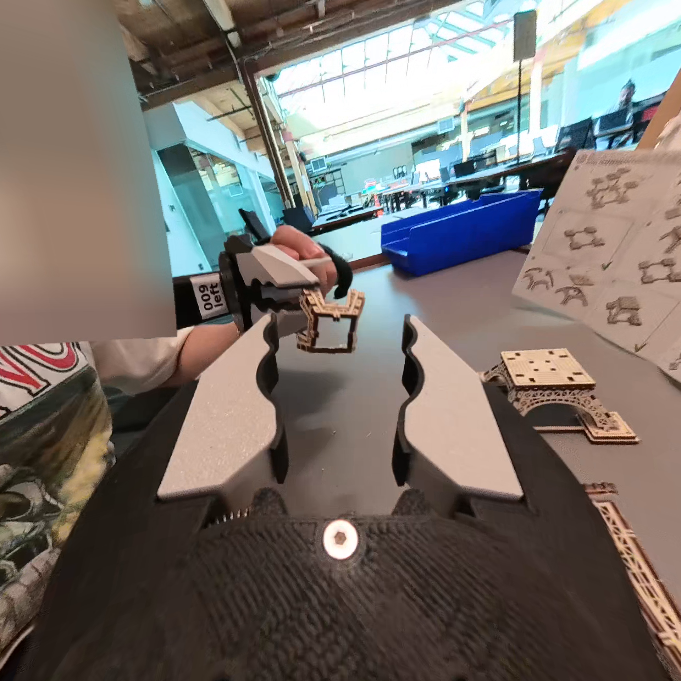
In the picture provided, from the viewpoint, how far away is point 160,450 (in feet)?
0.22

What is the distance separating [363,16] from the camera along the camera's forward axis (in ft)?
13.00

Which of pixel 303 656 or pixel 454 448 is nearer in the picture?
pixel 303 656

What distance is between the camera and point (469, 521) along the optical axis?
0.191 feet

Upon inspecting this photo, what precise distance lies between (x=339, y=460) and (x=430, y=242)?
489 millimetres

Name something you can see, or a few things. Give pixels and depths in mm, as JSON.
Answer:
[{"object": "blue bin", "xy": [460, 236], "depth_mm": 583}, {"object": "instruction sheet", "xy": [626, 258], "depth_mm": 274}]

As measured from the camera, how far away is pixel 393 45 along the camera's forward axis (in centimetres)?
480.2

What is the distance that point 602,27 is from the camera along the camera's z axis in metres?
4.31

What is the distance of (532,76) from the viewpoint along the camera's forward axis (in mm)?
4701

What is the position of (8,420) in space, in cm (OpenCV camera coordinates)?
(-27.6, 6.7, 23.8)

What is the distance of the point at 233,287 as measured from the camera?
0.24 metres

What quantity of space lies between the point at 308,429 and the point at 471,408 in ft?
0.71

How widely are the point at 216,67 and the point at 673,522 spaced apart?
19.405 feet

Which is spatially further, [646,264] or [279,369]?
[279,369]

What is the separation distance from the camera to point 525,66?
184.14 inches

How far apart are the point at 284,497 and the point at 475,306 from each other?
35.6 cm

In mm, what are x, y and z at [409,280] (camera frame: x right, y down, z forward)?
(147, -128, 610)

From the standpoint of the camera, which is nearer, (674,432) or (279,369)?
(674,432)
